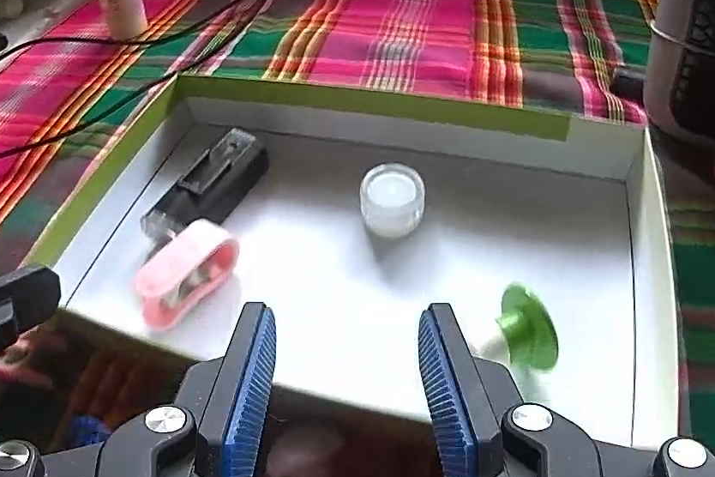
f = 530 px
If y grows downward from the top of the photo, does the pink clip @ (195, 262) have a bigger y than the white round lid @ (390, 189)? yes
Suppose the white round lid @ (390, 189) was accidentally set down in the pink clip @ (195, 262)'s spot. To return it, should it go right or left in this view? right
